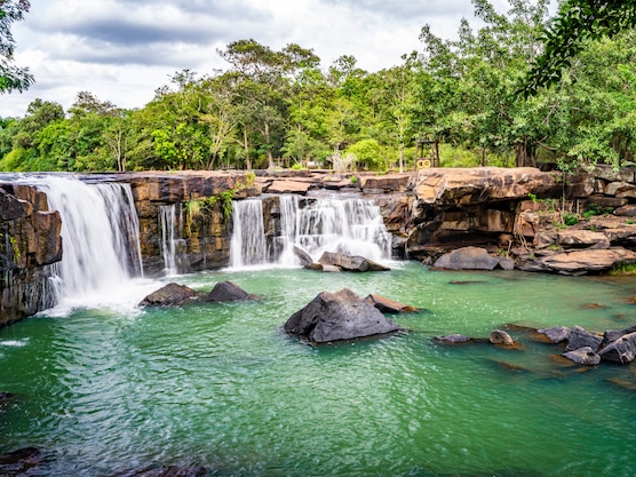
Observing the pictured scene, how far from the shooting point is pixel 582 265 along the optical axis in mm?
18827

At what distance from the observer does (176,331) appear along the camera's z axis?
12.6 m

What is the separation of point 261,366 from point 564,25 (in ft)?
25.7

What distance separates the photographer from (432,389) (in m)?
9.11

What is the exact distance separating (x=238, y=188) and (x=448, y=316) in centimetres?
1215

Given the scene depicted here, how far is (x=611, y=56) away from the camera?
2355cm

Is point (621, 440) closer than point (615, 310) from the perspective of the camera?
Yes

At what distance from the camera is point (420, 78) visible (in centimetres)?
2630

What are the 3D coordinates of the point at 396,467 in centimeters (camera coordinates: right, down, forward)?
(98, 287, 663)

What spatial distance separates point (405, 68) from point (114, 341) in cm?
3299

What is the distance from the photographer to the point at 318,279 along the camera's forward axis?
1900cm

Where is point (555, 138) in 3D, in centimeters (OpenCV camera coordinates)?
(1047, -439, 2322)

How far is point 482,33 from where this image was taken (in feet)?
85.9

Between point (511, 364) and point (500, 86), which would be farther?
point (500, 86)

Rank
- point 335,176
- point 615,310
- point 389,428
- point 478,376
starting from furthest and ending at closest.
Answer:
point 335,176, point 615,310, point 478,376, point 389,428

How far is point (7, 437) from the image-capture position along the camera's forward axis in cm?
735

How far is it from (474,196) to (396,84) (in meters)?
20.9

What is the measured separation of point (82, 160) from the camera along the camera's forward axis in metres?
44.7

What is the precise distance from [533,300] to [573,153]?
9266 mm

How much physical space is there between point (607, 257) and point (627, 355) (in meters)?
10.3

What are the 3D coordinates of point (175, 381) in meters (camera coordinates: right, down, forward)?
(-2.55, 2.57, 9.55)

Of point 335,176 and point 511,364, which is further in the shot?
point 335,176

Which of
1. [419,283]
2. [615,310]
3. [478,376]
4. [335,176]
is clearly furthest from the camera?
[335,176]
